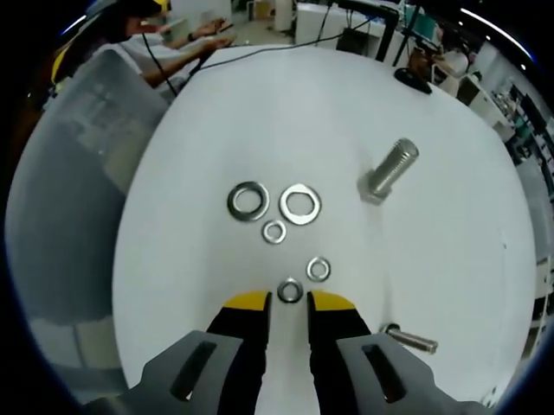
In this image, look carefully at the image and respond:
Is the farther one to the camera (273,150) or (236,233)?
(273,150)

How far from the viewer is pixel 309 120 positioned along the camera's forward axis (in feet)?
0.612

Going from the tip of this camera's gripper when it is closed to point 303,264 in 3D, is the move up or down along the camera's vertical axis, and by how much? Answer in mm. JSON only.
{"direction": "up", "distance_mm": 22}

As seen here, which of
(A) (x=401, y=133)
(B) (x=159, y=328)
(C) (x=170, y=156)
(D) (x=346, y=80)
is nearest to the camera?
(B) (x=159, y=328)

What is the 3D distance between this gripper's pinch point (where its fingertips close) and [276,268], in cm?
2.2

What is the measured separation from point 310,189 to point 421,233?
0.392 feet

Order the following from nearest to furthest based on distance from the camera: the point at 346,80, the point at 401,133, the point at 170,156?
the point at 170,156 → the point at 401,133 → the point at 346,80

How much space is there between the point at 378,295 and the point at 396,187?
0.106 meters

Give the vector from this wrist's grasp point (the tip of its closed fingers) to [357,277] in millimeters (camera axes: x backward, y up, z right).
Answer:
(-3, 10, 54)

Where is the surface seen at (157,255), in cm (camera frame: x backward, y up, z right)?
(-13.0, -3.9, -11.1)

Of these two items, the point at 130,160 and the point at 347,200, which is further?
the point at 130,160

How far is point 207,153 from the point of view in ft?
0.550

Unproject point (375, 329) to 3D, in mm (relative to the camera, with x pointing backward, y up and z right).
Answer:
(-112, -97, 75)

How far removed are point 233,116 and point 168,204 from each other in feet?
0.401

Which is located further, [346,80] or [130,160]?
[346,80]

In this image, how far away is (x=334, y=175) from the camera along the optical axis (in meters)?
0.160

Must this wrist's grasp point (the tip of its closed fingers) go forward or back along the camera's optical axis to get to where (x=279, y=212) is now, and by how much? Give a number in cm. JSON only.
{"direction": "forward", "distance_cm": 2.1}

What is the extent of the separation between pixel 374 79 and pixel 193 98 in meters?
0.312

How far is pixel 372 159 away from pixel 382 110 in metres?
0.109

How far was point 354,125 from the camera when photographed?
0.187 meters

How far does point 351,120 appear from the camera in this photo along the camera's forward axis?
0.624ft

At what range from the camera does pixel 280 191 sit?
153 millimetres

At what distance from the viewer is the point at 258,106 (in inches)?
7.65

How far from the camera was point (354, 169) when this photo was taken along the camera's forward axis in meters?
0.164

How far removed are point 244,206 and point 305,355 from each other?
5.12 inches

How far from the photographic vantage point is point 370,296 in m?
0.123

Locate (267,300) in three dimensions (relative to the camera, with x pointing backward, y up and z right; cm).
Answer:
(-9.2, -4.9, -0.8)
